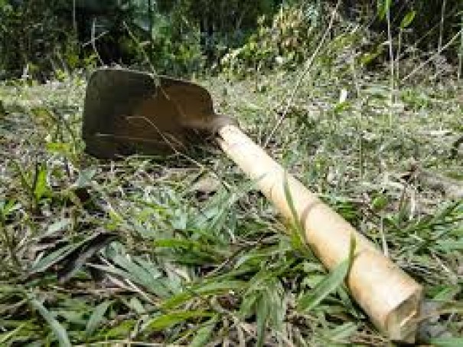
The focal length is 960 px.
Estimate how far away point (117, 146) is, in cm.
146.1
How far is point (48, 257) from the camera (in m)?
1.06
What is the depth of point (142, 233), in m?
1.12
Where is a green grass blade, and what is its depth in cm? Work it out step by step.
Location: (327, 283)
Edge pixels: (302, 310), (354, 239)
Apparent span = sqrt((354 - 302)^2 + (310 - 239)^2) = 88 px
True span: about 8.8 cm
Distance = focal length * true span / apparent span = 960 * 8.8 / 88 = 96.0 cm
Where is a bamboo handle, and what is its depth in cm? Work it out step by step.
Location: (334, 241)
Edge pixels: (223, 126), (416, 330)
Apparent span = sqrt((416 - 223)^2 + (330 - 126)^2) = 281 px
True span: about 28.6 cm
Distance = focal length * true span / apparent span = 960 * 28.6 / 281 = 97.7 cm
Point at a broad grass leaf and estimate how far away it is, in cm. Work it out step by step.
Location: (295, 217)
Edge pixels: (285, 172), (303, 248)
Apparent span = sqrt((303 - 285)^2 + (248 - 172)^2) = 78 px
True span: about 8.6 cm
Distance = focal length * true span / apparent span = 960 * 8.6 / 78 = 105.8 cm
